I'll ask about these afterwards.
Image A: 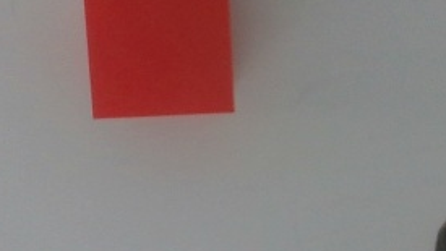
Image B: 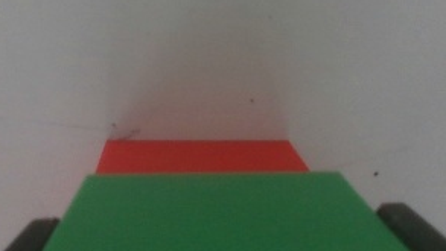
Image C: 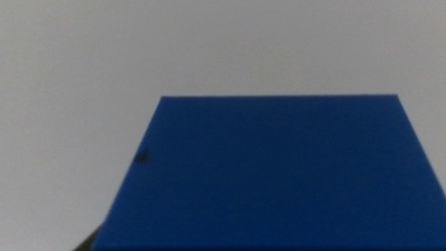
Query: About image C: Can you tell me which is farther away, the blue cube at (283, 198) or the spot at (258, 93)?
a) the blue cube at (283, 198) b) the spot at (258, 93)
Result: b
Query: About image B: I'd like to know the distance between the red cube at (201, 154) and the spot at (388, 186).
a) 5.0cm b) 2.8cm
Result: a
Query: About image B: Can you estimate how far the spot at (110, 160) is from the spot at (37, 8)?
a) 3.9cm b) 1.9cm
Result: a
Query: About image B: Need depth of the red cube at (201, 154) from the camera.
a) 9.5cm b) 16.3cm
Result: b
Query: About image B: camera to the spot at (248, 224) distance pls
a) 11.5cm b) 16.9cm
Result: a
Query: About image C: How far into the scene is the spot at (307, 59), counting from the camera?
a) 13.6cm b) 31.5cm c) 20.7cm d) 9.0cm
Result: c
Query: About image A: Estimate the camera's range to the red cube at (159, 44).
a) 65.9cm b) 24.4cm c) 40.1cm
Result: b
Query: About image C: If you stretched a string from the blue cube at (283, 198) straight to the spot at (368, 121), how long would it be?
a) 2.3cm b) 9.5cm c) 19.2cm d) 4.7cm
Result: d
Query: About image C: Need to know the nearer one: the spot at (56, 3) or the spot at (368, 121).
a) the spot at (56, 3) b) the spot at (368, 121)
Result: b
